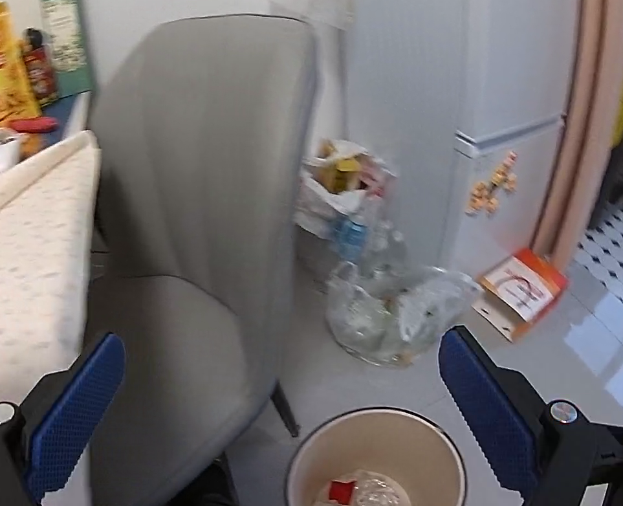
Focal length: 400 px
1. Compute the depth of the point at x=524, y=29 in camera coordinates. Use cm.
68
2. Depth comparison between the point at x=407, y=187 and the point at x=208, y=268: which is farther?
point at x=407, y=187
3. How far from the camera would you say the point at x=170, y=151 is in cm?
61
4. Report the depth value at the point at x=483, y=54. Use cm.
67
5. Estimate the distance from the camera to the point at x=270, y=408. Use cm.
98
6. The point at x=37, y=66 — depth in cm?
68
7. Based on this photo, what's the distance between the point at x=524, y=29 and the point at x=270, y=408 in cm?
109
